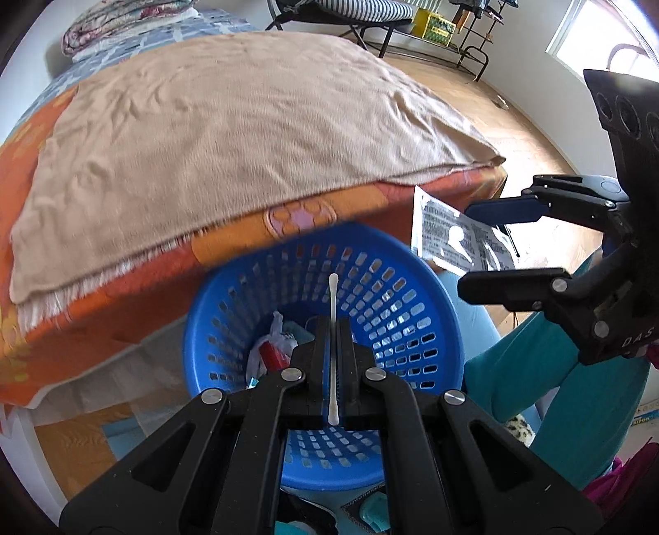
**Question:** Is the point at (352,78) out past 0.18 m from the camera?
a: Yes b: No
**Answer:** a

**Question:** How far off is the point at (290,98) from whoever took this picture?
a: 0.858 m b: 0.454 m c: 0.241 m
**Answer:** c

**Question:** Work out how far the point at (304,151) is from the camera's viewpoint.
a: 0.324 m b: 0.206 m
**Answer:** b

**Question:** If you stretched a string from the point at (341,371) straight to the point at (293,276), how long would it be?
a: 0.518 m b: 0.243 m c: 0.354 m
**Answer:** b

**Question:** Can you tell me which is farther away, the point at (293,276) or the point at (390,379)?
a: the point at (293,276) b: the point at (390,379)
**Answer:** a

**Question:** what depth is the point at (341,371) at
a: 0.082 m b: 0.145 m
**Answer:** a

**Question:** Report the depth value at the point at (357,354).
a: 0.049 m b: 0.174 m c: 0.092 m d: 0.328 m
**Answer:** c

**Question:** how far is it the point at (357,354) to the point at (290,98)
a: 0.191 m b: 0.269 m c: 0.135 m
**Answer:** b

